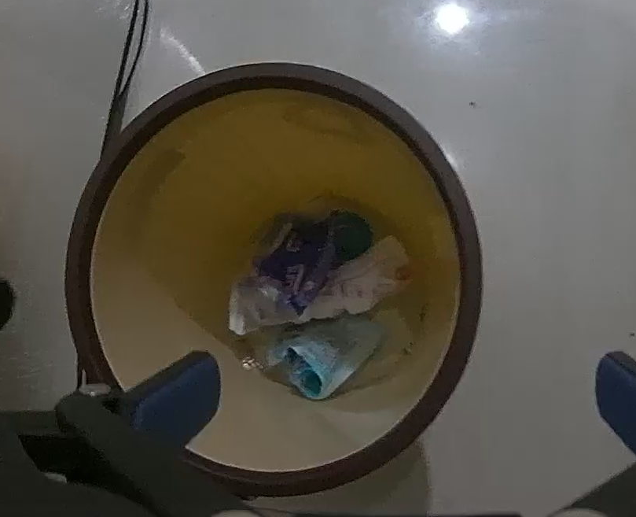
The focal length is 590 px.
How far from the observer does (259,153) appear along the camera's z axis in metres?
0.440

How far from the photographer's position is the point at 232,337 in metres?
0.546

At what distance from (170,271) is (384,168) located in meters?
0.191

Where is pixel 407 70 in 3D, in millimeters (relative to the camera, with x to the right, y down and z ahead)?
(92, -199, 594)

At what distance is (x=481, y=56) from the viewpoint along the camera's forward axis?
58.2cm

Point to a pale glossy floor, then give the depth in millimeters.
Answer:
(557, 138), 561 millimeters

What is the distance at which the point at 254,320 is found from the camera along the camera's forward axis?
0.512m

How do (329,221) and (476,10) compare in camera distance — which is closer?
(329,221)

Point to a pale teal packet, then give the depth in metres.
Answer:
[321,360], 0.516 metres

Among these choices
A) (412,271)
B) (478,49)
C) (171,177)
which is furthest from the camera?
(478,49)

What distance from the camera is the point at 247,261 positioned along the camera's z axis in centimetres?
59.5

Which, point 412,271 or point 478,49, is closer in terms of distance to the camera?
point 412,271

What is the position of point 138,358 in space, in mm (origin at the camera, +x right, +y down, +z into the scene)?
(-125, 69, 387)

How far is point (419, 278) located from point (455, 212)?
25.2 cm

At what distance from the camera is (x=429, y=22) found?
595 mm

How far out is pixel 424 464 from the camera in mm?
555

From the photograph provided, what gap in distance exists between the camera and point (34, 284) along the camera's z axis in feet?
1.668

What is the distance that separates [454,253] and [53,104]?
0.395m

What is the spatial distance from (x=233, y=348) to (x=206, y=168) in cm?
19.1

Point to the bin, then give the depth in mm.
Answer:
(148, 218), 411 mm
